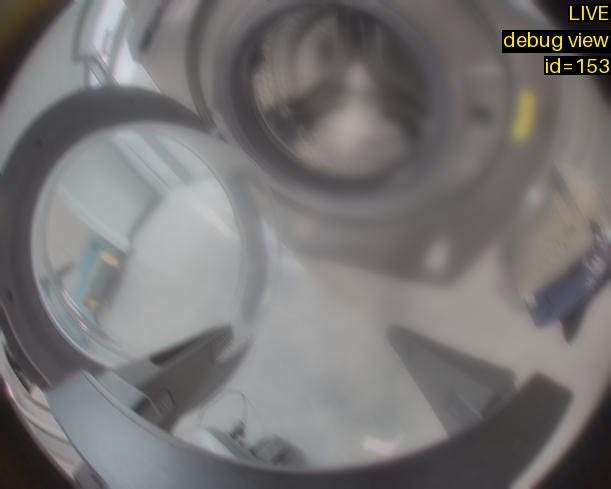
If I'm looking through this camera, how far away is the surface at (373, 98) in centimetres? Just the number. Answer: 32.2
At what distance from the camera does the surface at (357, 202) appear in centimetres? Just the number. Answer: 27.9
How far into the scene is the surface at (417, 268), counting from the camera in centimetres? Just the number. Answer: 36.5
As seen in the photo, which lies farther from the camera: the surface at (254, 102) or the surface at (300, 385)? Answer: surface at (300, 385)
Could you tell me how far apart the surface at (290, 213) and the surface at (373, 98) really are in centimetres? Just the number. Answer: 38.0
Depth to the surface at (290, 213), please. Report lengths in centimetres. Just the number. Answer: 41.9
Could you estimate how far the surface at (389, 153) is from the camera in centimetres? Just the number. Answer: 41.3
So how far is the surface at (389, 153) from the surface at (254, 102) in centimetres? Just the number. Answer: 38.1
